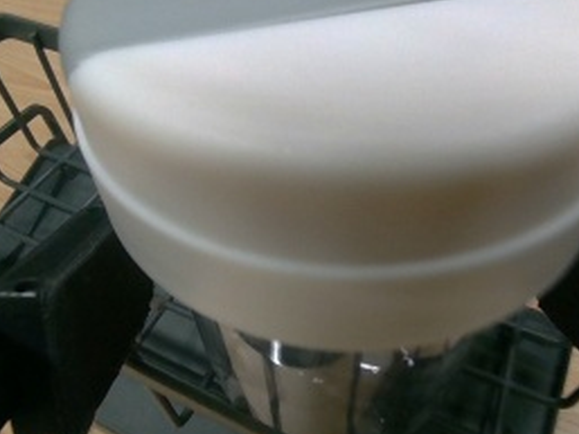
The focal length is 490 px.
1. I want to know how far the spot at pixel (197, 401) is from the camera. (in centimeters) Leave out the unit.
10.0
2. depth from camera for the spot at pixel (131, 284)
(in centimeters) Leave out the unit.
8.3
3. i need the depth for the spot at pixel (526, 428)
(in centimeters) Leave out the unit.
15.2
4. Where along the depth axis is the spot at pixel (460, 396), counting from the camera (centimeters)? Leave out the unit.
15.8
5. Could you estimate how far the spot at pixel (34, 187) is from the camera (centimeters)? Leave out the unit.
21.3
6. Next, the distance between the spot at pixel (34, 187) and the spot at pixel (460, 396). (in centimeters) Leave out the unit.
18.9
7. For this image, is the spot at pixel (197, 426) less than 12 centimeters away from the camera?
no
